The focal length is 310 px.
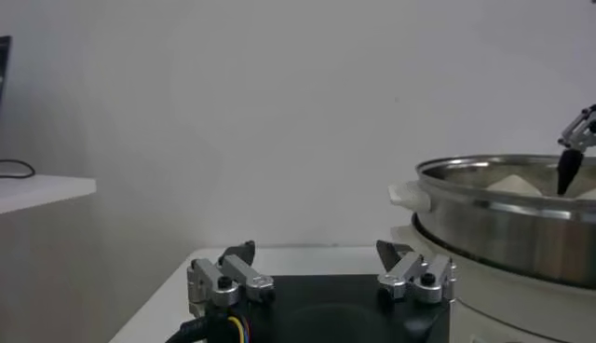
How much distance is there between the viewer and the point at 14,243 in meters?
0.763

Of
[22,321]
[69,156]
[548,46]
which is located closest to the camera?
[548,46]

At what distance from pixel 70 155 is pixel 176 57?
0.348 metres

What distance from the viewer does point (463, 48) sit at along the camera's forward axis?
0.617m

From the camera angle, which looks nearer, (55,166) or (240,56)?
(240,56)

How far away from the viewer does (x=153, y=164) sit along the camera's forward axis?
70.5cm

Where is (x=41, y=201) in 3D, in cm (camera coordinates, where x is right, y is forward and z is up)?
(-33.0, 38.5, -3.5)

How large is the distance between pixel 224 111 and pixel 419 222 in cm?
47.1

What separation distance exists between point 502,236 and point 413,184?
135 millimetres

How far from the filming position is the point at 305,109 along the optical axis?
0.661 m

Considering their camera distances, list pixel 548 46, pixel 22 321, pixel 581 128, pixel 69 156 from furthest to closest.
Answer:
pixel 22 321, pixel 69 156, pixel 548 46, pixel 581 128

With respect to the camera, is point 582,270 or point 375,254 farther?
point 375,254

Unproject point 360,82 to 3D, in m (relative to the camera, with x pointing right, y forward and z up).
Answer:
(0.126, 0.643, 0.193)

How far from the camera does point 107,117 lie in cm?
69.3

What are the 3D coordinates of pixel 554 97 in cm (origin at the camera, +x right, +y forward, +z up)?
(52.2, 62.2, 15.8)

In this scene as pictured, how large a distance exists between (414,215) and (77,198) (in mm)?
762

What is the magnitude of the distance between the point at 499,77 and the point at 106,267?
1.003m

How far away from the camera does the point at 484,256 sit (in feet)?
0.934

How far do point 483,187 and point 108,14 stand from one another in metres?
0.810

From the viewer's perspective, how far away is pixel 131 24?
65.2 cm

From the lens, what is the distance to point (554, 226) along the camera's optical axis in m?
0.243

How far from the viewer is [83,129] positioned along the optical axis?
700 millimetres

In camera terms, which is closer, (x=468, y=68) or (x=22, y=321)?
(x=468, y=68)
